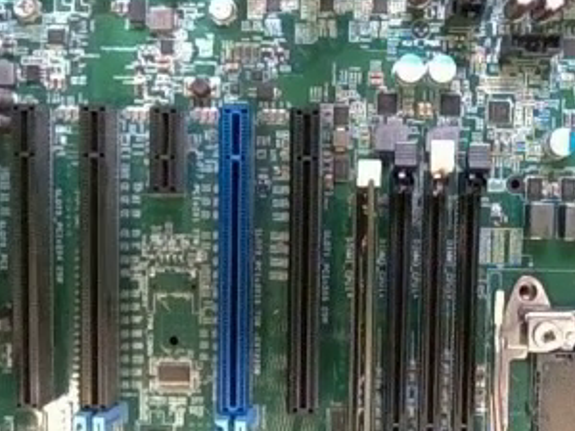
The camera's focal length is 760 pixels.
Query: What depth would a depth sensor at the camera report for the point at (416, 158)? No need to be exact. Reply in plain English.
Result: Somewhere near 21 cm.
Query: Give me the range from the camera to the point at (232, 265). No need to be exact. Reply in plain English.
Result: Looks like 22 cm.
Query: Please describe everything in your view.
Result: I'm looking at a green circuit board covered in small electronic components. Long expansion slots stand side by side on the left and in the middle, one of them bright blue and the others dark. To the right are narrower memory slots with light and dark end clips, and part of a metal bracket with a screw shows at the lower right.
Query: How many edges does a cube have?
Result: A cube has twelve edges.
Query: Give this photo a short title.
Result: Close-up of a computer motherboard
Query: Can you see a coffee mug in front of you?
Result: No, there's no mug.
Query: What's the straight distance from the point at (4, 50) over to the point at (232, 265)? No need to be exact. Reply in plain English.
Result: 9 cm
